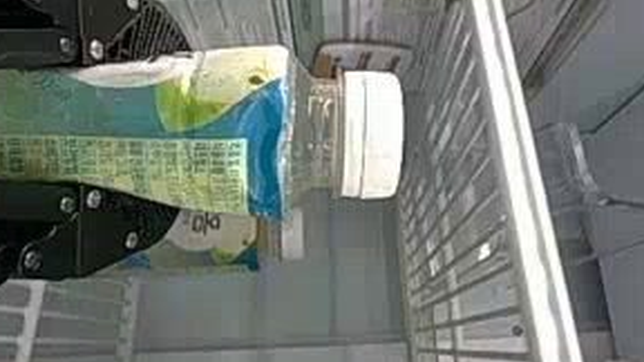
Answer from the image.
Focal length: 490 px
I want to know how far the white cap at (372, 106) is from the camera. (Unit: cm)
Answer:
The white cap at (372, 106) lies at roughly 14.6 centimeters from the camera.
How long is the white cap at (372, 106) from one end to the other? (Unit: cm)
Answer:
Tip to tip, the white cap at (372, 106) measures about 3.9 centimeters.
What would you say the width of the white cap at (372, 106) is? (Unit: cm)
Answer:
A gripper closing on the white cap at (372, 106) needs an opening of about 1.9 centimeters.
